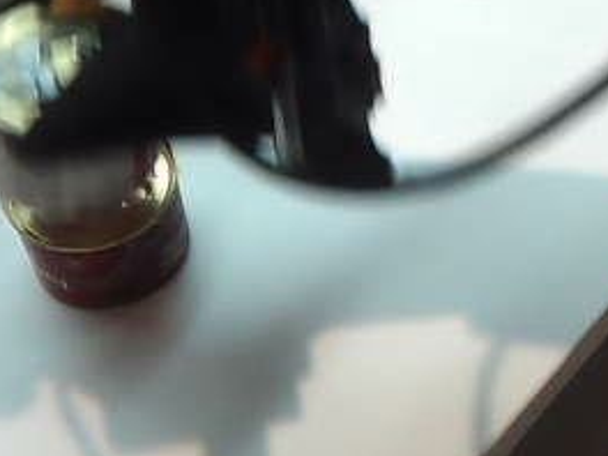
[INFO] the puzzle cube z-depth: Not in the image
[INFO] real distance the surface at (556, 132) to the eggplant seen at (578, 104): No eggplant in view
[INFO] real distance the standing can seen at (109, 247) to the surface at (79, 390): 4.7 centimetres
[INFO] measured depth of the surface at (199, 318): 34.5 centimetres
